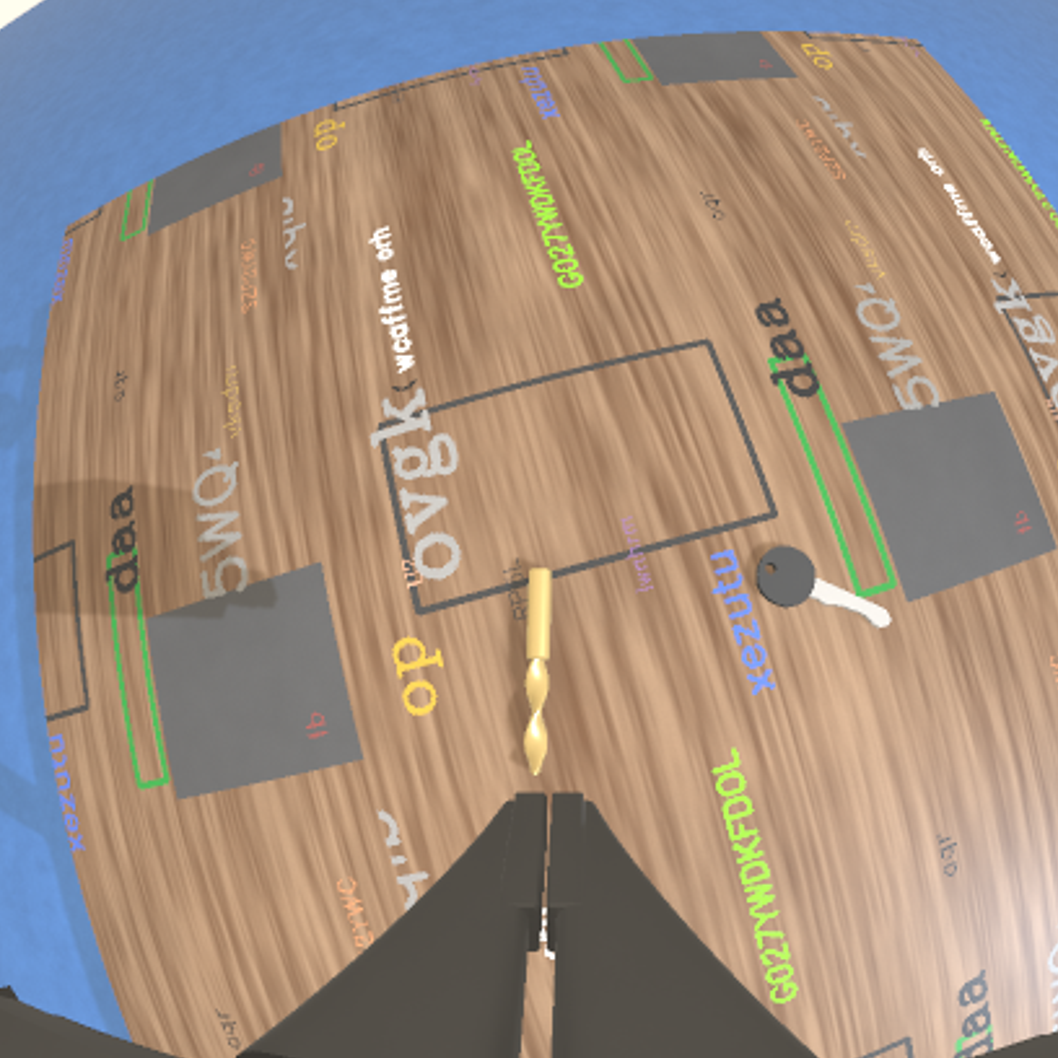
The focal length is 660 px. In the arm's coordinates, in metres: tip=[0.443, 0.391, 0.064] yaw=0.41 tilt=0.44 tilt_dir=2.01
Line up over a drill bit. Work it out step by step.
Drill bit: pixel (538, 659)
Going straight down, the gripper lands at: (566, 771)
Error right in the image: about -0.008 m
Error up in the image: about 0.036 m
Image right, in the arm's axes = (cos(yaw), sin(yaw)) = (cos(0.41), sin(0.41)) = (0.917, 0.399)
Image up, in the arm's axes = (-sin(yaw), cos(yaw)) = (-0.399, 0.917)
Move = error right * image right + error up * image up = -0.008 * (0.917, 0.399) + 0.036 * (-0.399, 0.917) = (-0.022, 0.030) m
Target = tip + move = (0.443, 0.391) + (-0.022, 0.030) = (0.421, 0.421) m
Length of the move = sqrt((-0.022)^2 + 0.030^2) = 0.037 m
Already lined up (within 0.02 m)? 0.037 >= 0.02, so no
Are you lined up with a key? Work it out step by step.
Key: pixel (805, 584)
Going straight down, the gripper lands at: (566, 771)
Error right in the image: about 0.083 m
Error up in the image: about 0.060 m
Image right, in the arm's axes = (cos(yaw), sin(yaw)) = (cos(0.41), sin(0.41)) = (0.917, 0.399)
Image up, in the arm's axes = (-sin(yaw), cos(yaw)) = (-0.399, 0.917)
Move = error right * image right + error up * image up = 0.083 * (0.917, 0.399) + 0.060 * (-0.399, 0.917) = (0.052, 0.088) m
Target = tip + move = (0.443, 0.391) + (0.052, 0.088) = (0.495, 0.479) m
Length of the move = sqrt(0.052^2 + 0.088^2) = 0.102 m
Lined up (within 0.02 m)? 0.102 >= 0.02, so no
